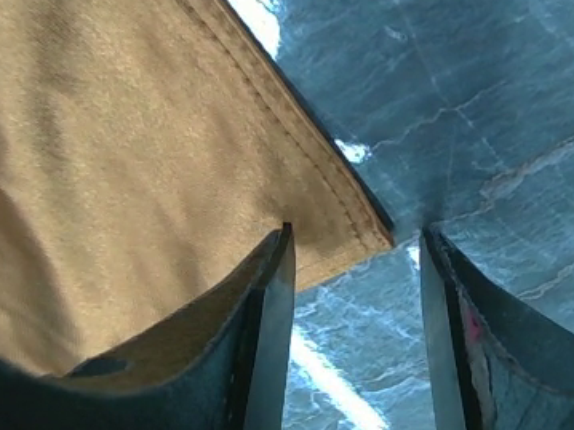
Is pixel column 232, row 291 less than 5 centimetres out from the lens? No
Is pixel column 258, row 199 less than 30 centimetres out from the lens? Yes
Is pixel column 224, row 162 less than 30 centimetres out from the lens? Yes
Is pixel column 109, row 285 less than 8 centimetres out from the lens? No
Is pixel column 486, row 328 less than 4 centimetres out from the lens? No
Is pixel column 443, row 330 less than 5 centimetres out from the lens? No
